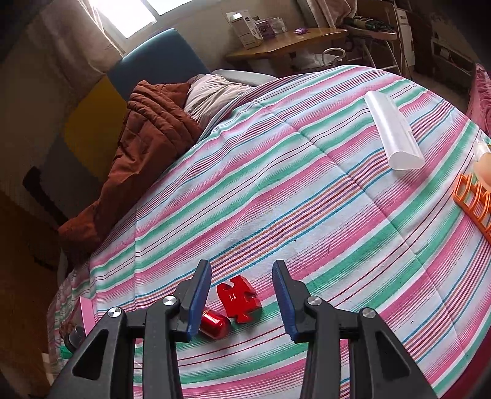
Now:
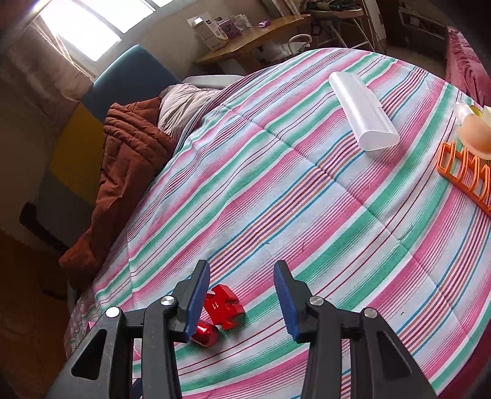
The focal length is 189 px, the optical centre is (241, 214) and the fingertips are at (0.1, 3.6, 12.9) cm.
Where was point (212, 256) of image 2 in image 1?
[233, 246]
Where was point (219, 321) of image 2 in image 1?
[234, 314]
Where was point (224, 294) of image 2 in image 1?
[244, 286]
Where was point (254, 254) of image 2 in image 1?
[279, 250]
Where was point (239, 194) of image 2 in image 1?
[268, 189]
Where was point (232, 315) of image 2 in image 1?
[249, 309]
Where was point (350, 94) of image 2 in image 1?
[384, 115]
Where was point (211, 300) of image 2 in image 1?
[229, 290]
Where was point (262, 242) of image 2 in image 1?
[289, 239]
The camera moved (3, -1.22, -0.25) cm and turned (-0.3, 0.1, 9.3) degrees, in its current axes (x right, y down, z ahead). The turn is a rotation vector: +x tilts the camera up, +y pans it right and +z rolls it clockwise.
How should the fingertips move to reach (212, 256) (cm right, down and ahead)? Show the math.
Same point in image 1: (233, 246)
Lens distortion: small
Without the rotation = (233, 246) rotated by (0.3, -0.1, -9.3) degrees = (238, 246)
Disparity in x = 238 - 212 = 26 px
Pixels from centre = 238 - 241 = -3 px
Depth = (focal length · move right - pixels from centre · move ahead) / disparity = (189 · 3 - (-3) · (-0.25)) / 26 = (567 - 0.75) / 26 = 566.25 / 26 = 21.8 cm
Right of the camera = (x - centre x) · depth / focal length = (212 - 241) · 21.8 / 189 = -3.3 cm
Down from the camera = (y - centre y) · depth / focal length = (256 - 214) · 21.8 / 189 = 4.8 cm
From the fingertips = (right, down, depth) - fingertips = (-3.3, 4.8, 21.8) - (0.1, 3.6, 12.9) = (-3.4, 1.2, 8.9) cm
Between the fingers? no
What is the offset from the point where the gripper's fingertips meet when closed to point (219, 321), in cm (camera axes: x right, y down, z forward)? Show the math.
Same point in image 1: (234, 314)
Lens distortion: too large to triangulate
Depth by eye ≈ 16.0 cm
Right of the camera ≈ -2.1 cm
Down from the camera ≈ 10.3 cm
From the fingertips = (right, down, depth) - fingertips = (-2.1, 10.3, 16.0) - (0.1, 3.6, 12.9) = (-2.2, 6.7, 3.1) cm
Between the fingers? no
